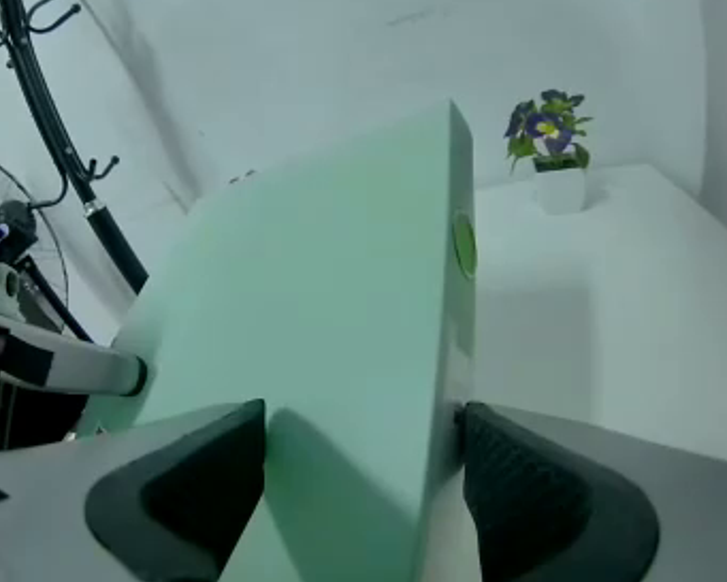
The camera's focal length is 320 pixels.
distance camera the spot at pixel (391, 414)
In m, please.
0.089 m
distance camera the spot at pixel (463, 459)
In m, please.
0.093 m
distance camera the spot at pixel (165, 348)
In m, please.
0.139 m
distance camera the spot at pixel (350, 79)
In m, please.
0.470 m
